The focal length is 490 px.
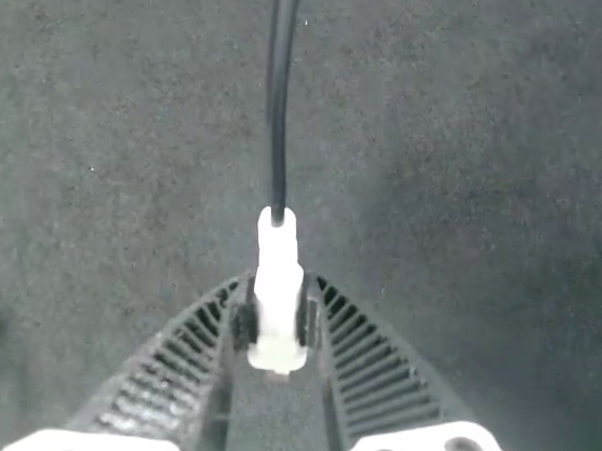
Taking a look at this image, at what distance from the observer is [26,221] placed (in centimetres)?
20.5

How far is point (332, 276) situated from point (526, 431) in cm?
8.7

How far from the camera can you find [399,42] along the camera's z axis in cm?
20.4

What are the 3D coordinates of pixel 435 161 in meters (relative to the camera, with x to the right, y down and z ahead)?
(0.053, -0.025, 0.194)

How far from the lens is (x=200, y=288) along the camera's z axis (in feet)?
0.632

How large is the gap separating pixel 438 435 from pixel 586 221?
141mm

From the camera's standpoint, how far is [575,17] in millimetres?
199

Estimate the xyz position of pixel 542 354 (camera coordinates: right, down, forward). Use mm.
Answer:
(87, 47, 177)

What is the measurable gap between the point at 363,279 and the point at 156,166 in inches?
3.81

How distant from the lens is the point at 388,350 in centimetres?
10.0

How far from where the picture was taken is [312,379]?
0.598 feet

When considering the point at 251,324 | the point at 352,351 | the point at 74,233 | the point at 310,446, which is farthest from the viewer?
the point at 74,233

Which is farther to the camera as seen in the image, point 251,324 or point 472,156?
point 472,156

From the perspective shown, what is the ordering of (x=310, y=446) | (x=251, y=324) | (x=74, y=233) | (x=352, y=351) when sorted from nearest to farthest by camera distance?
(x=352, y=351) < (x=251, y=324) < (x=310, y=446) < (x=74, y=233)

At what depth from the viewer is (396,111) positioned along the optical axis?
7.83 inches

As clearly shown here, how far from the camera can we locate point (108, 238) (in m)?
0.200

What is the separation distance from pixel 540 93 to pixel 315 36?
0.310 feet

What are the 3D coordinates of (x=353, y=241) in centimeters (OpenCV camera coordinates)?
(2.1, 0.6, 19.1)

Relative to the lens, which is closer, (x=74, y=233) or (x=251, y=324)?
(x=251, y=324)

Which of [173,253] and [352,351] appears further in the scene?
[173,253]

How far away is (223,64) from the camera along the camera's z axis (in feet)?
0.689

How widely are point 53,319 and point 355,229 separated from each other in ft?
0.407

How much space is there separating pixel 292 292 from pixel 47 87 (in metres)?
0.162
